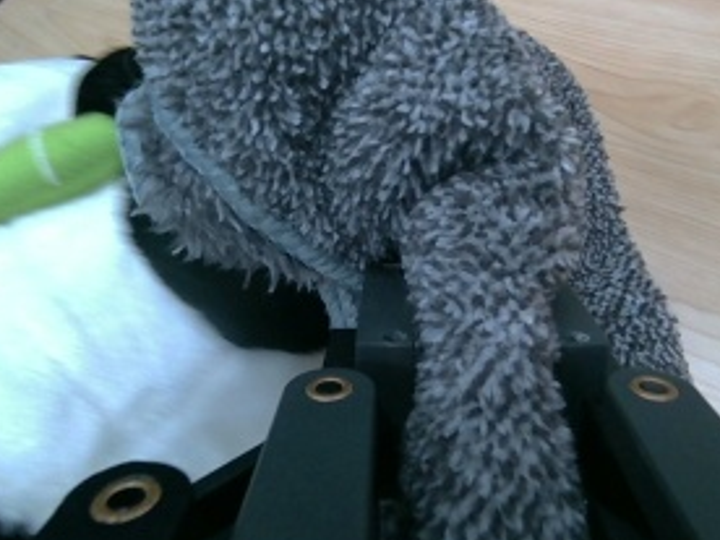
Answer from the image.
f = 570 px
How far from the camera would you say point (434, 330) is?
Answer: It's about 7.7 centimeters away.
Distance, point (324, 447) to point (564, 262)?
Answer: Roughly 4.7 centimeters in a straight line.
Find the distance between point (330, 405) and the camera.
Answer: It's roughly 7.0 centimeters from the lens.
